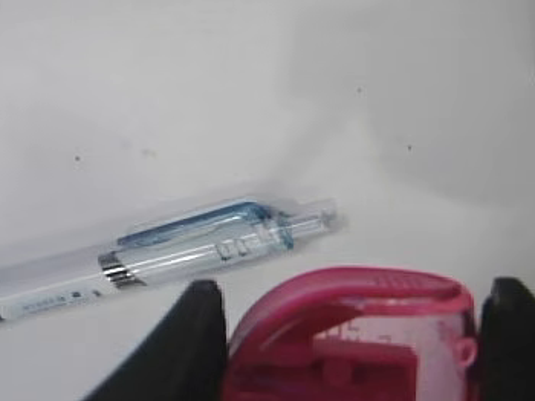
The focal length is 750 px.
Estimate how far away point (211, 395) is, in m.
0.099
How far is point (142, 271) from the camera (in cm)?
20.7
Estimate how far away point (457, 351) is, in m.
0.117
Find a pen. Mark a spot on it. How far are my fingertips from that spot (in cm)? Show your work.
Where the fingertips would meet: at (350, 299), depth ~ 12.1 cm
Pen: at (234, 233), depth ~ 20.5 cm
Ahead = object depth - fingertip depth = 20.5 - 12.1 = 8.4 cm
Right of the fingertips ~ -3.2 cm
Down from the fingertips ~ 0.0 cm
Straight-line distance = sqrt(ahead**2 + right**2 + down**2) = sqrt(8.4**2 + (-3.2)**2 + 0.0**2) = 9.0 cm
